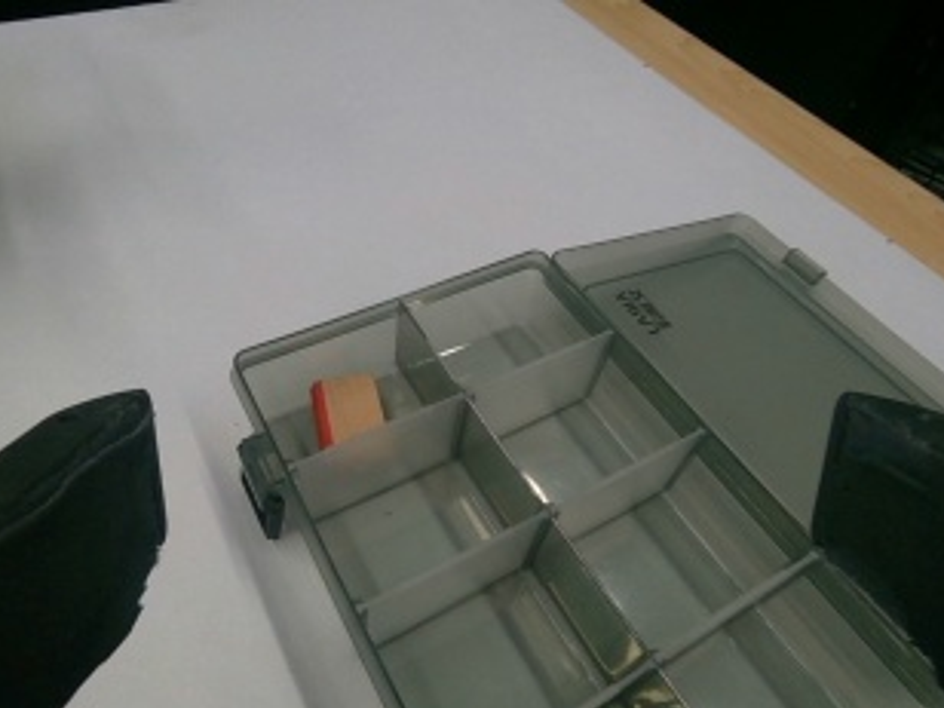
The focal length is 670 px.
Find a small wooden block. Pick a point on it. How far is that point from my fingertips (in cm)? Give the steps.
Where the fingertips would meet: pixel (480, 406), depth ~ 11.2 cm
Small wooden block: pixel (344, 406), depth ~ 24.6 cm
Ahead = object depth - fingertip depth = 24.6 - 11.2 = 13.4 cm
Right of the fingertips ~ -3.9 cm
Down from the fingertips ~ 0.8 cm
Distance = sqrt(ahead**2 + right**2 + down**2) = sqrt(13.4**2 + (-3.9)**2 + 0.8**2) = 14.0 cm
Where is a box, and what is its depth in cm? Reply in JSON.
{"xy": [583, 580], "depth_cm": 19.2}
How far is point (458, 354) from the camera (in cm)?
28.4
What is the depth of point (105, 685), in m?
0.20
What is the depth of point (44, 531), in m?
0.06
